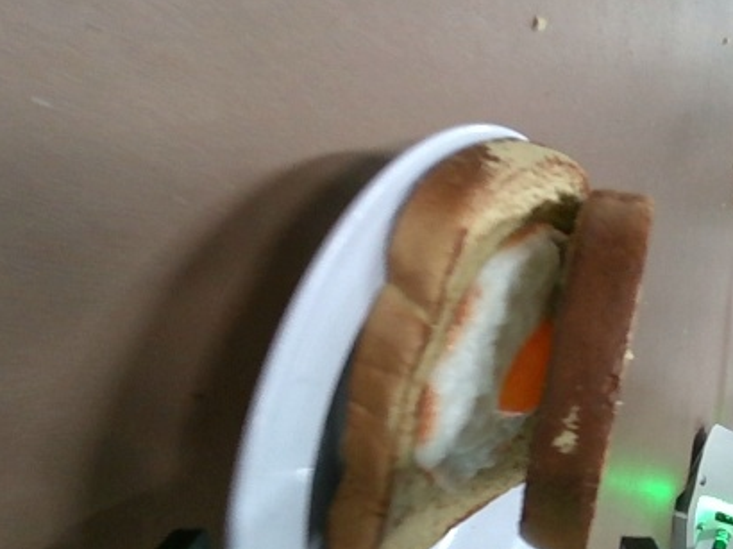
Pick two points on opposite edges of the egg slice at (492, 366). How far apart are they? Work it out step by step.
Real size ≈ 8.6 cm
Edges: (443, 483), (551, 228)
Size in the image = √((551 − 443)² + (483 − 228)²) = 277 px
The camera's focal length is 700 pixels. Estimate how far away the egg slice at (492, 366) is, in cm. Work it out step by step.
Depth = focal length × real size / size in the image = 700 × 8.6 / 277 = 21.7 cm
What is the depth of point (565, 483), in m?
0.179
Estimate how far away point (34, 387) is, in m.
0.139
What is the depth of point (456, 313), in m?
0.189
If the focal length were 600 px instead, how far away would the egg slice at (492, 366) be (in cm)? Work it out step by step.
Depth = focal length × real size / size in the image = 600 × 8.6 / 277 = 18.6 cm
